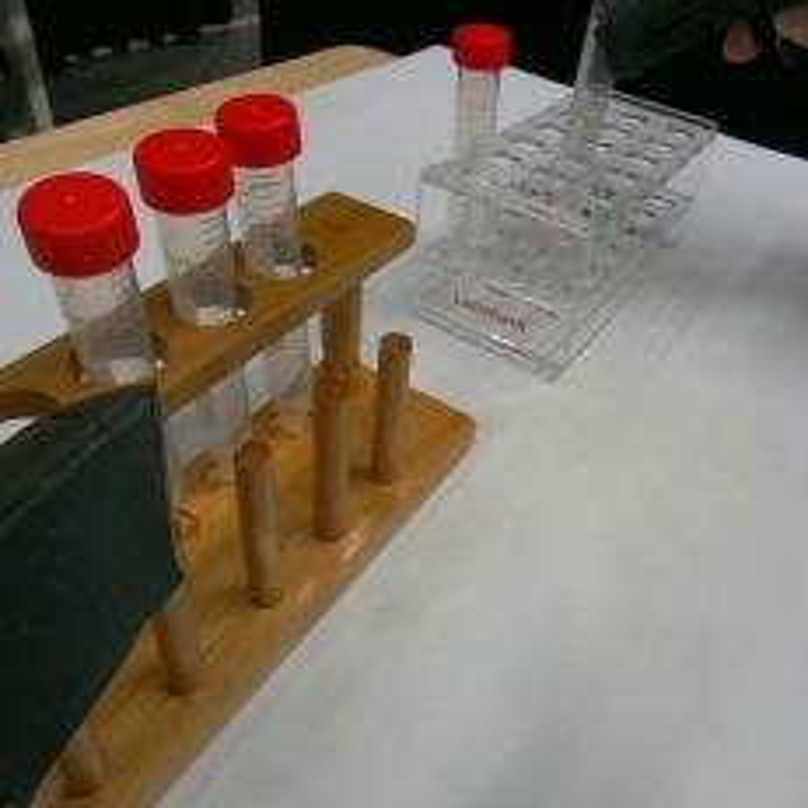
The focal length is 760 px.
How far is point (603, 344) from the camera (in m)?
0.36
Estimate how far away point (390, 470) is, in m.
0.25
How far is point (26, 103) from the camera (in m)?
1.64
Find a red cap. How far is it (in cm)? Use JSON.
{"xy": [78, 225], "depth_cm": 14.2}
